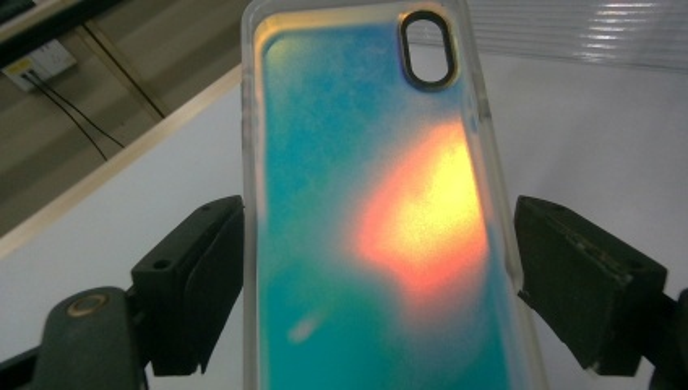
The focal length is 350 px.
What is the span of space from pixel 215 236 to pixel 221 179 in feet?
0.707

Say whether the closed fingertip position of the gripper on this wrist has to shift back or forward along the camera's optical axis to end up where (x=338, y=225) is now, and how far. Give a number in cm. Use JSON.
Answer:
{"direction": "back", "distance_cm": 2.7}

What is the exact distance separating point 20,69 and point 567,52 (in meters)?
1.406

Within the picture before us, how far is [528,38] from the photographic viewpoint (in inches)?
9.66

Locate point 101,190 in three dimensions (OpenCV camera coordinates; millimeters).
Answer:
(-231, -4, 332)

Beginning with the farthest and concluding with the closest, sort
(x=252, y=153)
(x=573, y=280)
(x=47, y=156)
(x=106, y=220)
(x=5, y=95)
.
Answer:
(x=47, y=156), (x=5, y=95), (x=106, y=220), (x=252, y=153), (x=573, y=280)

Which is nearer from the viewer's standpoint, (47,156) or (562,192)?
(562,192)

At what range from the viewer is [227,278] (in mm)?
82

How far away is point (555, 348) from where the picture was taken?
128 millimetres

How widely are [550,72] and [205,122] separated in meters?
0.303

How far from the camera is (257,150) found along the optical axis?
91mm

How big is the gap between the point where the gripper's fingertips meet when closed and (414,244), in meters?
0.029

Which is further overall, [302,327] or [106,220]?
[106,220]

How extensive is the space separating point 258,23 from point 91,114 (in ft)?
4.652

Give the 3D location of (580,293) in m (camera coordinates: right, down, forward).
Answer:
(0.046, 0.019, 0.068)

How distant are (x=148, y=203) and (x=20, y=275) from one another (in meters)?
0.117

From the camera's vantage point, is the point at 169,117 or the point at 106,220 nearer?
the point at 106,220

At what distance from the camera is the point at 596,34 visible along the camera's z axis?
220mm

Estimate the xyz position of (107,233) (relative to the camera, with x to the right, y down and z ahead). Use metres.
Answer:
(-0.193, 0.031, 0.285)

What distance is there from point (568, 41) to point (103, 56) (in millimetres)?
1417

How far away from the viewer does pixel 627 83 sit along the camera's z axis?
20.5 centimetres

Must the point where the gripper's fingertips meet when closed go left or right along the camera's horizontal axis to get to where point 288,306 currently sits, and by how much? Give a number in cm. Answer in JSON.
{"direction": "left", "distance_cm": 2.3}

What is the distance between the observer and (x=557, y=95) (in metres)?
0.218

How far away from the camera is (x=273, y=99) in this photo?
0.308ft

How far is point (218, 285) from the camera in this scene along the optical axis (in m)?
0.078

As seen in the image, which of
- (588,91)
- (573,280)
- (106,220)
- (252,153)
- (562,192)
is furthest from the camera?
(106,220)

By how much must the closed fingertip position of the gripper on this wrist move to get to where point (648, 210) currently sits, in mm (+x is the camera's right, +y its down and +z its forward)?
(125, -1, 42)
